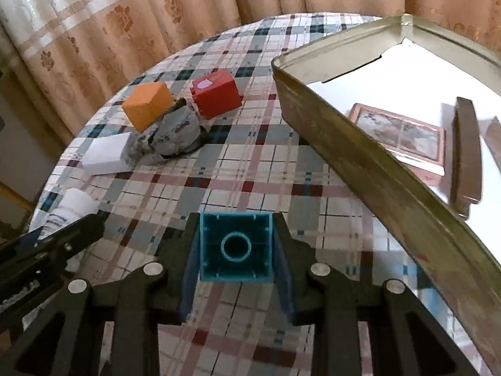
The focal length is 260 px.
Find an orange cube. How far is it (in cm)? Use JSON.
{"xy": [148, 101], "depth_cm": 24.0}
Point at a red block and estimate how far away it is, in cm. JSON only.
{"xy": [215, 95], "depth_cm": 23.8}
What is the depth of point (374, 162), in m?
0.115
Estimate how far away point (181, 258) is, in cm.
8.3
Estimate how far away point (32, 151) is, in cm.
108.0
